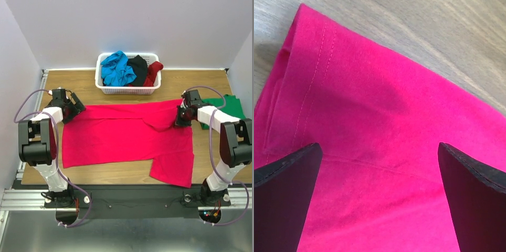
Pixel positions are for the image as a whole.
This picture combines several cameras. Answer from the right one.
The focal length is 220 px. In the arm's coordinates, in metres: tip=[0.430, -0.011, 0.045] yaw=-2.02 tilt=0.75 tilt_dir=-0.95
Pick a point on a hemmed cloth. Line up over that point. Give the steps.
Hemmed cloth: pixel (375, 126)
Where the gripper would land: (367, 138)
Error right in the picture ≈ 0.006 m
Error up in the picture ≈ 0.008 m
Picture right, in the arm's axes = (cos(yaw), sin(yaw)) = (cos(-2.02), sin(-2.02)) = (-0.434, -0.901)
Picture up, in the arm's axes = (-sin(yaw), cos(yaw)) = (0.901, -0.434)
Move = error right × picture right + error up × picture up = 0.006 × (-0.434, -0.901) + 0.008 × (0.901, -0.434) = (0.005, -0.009) m
Target = tip + move = (0.430, -0.011) + (0.005, -0.009) = (0.435, -0.020) m
Length of the move = √(0.005² + (-0.009)²) = 0.010 m
Lined up before the move (within 0.02 m)? 0.010 < 0.02, so yes
